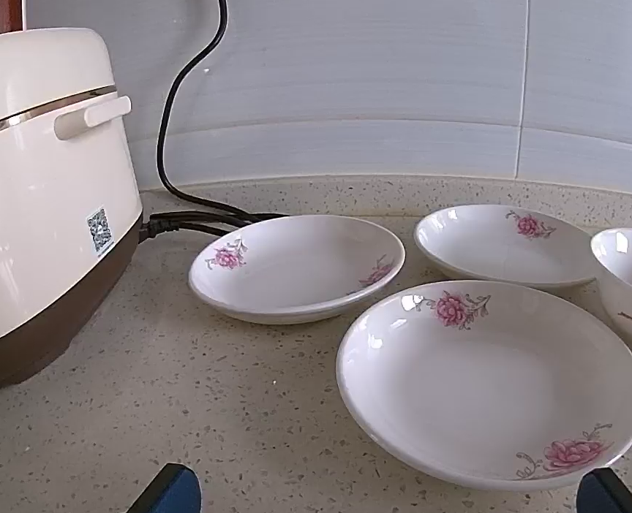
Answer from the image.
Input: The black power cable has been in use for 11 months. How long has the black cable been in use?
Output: The black cable has been in use for 11 months.
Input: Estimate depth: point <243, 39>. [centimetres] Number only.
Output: 35.4
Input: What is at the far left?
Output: It is a cream and brown kitchen appliance that looks like a rice cooker.
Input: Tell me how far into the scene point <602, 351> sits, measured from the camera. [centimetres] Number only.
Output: 19.1
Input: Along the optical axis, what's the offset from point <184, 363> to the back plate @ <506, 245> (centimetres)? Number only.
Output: 10.1
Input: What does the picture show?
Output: White dishes with pink flower designs sit on a speckled countertop beside a cream and brown appliance, in front of a tiled wall.
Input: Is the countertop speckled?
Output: Yes, the countertop has a speckled surface.
